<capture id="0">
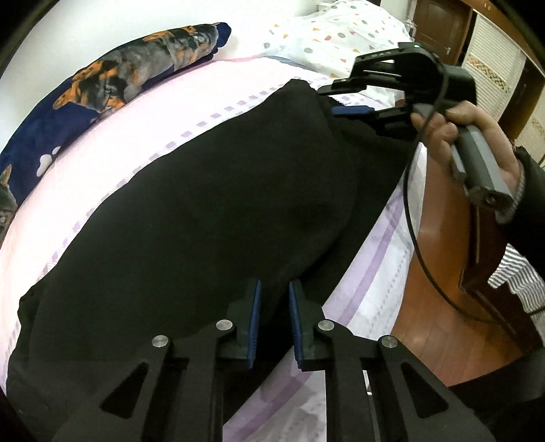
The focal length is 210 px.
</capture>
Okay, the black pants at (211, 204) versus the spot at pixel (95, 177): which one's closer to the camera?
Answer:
the black pants at (211, 204)
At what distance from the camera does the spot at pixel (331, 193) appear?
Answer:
about 165 millimeters
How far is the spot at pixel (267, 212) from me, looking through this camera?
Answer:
about 157 millimeters
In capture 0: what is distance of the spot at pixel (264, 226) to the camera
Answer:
about 151 millimeters
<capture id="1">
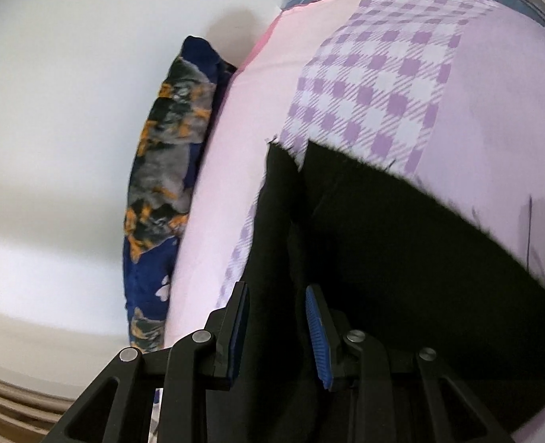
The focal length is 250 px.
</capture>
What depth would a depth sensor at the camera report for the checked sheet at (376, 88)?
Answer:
about 121 millimeters
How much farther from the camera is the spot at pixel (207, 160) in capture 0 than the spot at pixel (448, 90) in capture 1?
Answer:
97 millimeters
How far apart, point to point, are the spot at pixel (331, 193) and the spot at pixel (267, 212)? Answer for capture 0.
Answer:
about 54 millimeters
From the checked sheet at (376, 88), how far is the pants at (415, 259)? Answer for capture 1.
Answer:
about 100 millimeters
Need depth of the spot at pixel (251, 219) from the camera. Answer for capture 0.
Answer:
about 153 millimeters
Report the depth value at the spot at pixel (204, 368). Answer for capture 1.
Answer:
about 67 millimeters
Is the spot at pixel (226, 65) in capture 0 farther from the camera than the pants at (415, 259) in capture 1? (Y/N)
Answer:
Y
